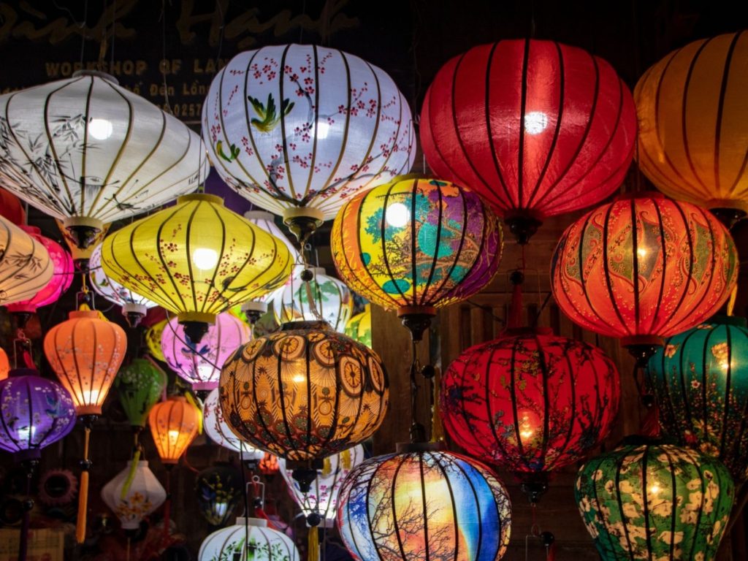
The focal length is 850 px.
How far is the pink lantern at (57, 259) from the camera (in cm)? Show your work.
Endpoints: (34, 227), (16, 312)
True size ~ 38.6 cm
Size in the image = sqrt((34 - 16)**2 + (312 - 227)**2) = 87 px
Distance from the camera = focal length * true size / size in the image = 850 * 38.6 / 87 = 377.1 cm
